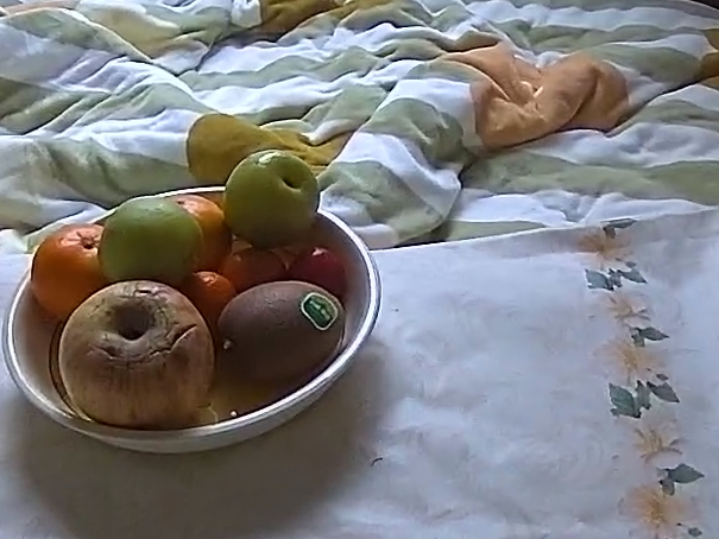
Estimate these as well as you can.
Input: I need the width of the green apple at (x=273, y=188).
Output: Roughly 0.050 m
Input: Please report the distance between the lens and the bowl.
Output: Roughly 0.432 m
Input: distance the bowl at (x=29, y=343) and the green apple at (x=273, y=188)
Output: Roughly 0.151 m
